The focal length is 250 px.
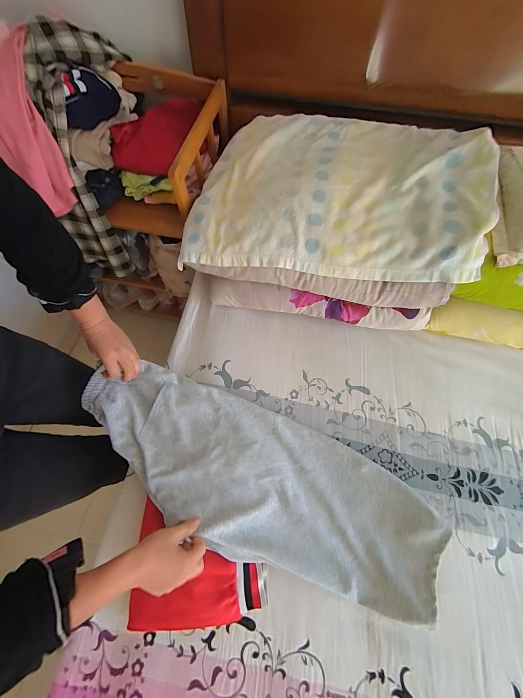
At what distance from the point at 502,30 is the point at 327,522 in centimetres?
96.7

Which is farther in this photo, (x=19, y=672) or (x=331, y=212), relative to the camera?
(x=331, y=212)

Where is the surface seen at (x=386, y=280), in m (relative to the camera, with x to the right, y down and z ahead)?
(0.251, -0.137, 0.505)

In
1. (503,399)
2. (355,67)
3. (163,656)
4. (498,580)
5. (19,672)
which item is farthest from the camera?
(503,399)

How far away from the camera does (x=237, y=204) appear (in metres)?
0.525

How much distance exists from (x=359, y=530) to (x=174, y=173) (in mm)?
787

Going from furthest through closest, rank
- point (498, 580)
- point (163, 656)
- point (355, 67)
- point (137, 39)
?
point (137, 39) → point (355, 67) → point (498, 580) → point (163, 656)

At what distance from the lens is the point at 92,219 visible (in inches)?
24.29

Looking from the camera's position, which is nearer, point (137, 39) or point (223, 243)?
point (223, 243)

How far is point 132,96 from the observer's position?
0.604 meters

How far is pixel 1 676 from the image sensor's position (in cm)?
22.9

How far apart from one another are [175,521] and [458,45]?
1003 mm

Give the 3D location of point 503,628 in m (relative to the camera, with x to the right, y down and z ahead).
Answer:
(0.430, 0.497, 0.446)

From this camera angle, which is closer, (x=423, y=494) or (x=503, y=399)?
(x=423, y=494)

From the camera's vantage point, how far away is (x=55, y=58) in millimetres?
504

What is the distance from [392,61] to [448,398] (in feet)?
2.391

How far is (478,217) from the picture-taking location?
0.448 meters

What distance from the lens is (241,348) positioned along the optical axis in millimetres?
608

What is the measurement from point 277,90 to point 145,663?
3.804 feet

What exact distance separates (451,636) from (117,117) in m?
1.228

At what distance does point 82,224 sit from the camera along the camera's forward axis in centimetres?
64.4

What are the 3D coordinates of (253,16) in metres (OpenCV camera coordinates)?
(-0.015, -0.639, 0.482)

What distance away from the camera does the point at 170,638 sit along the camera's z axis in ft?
1.388
